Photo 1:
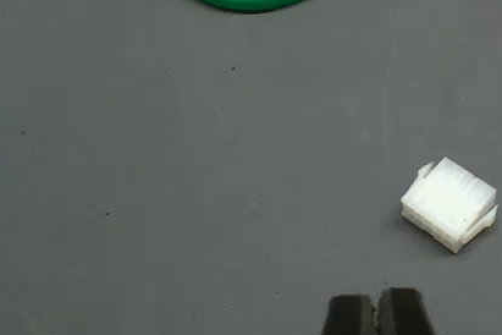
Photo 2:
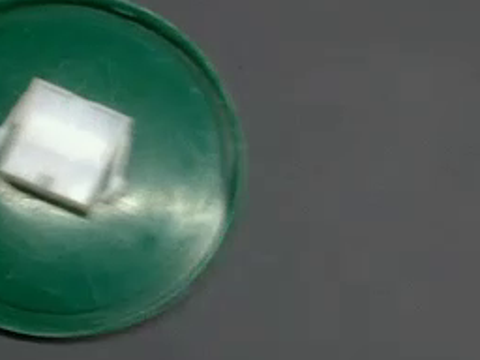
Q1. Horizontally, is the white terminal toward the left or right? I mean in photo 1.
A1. Right.

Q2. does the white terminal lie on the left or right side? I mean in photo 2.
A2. Left.

